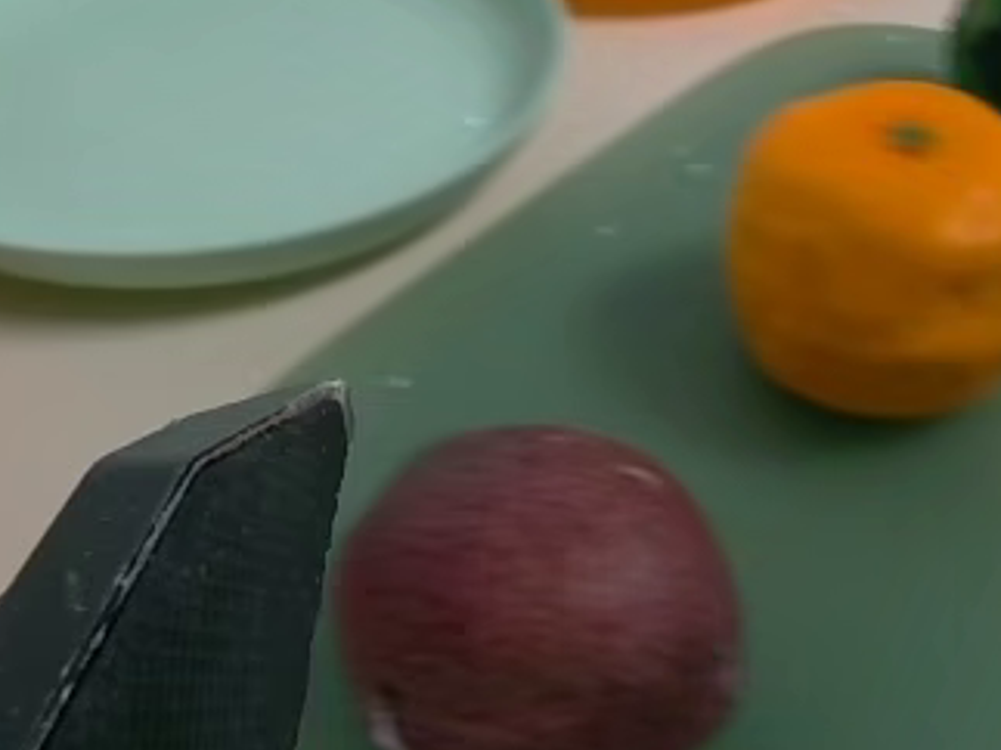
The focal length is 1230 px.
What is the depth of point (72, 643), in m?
0.061
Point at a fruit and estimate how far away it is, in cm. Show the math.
Pixel: (534, 599)
Opposite edges: (339, 616), (739, 616)
Span in pixels = 739 − 339 = 400 px
Real span ≈ 5.5 cm
Depth = focal length × real span ÷ span in pixels = 1230 × 5.5 ÷ 400 = 16.9 cm
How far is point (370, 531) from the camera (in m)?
0.170
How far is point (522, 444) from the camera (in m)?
0.176
